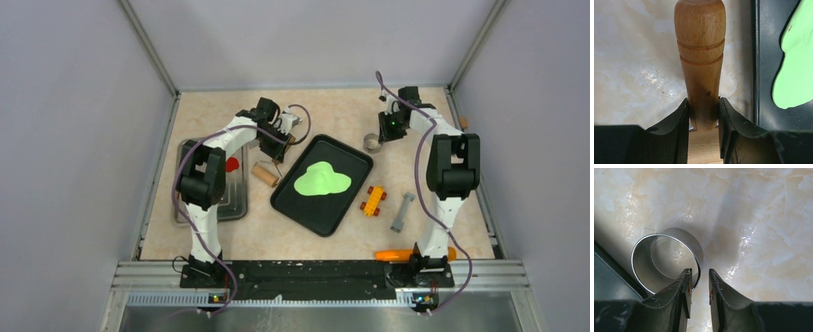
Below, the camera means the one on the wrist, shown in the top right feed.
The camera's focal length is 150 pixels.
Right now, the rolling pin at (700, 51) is seven centimetres from the gripper tips.
